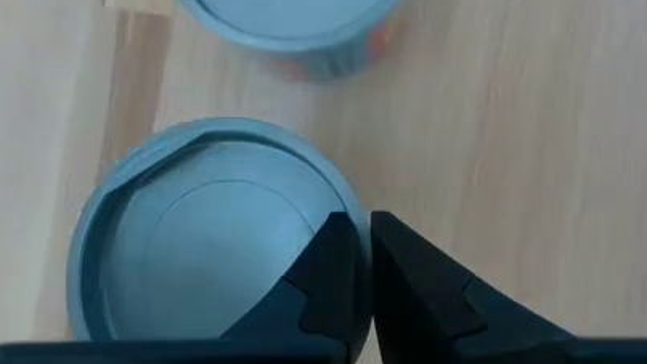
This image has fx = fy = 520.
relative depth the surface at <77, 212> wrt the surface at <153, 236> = 11.1 centimetres
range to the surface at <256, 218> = 11.5 centimetres
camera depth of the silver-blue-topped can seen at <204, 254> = 11.6 centimetres
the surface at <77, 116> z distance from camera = 22.6 centimetres
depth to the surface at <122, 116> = 22.4 centimetres
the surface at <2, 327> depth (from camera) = 23.4 centimetres
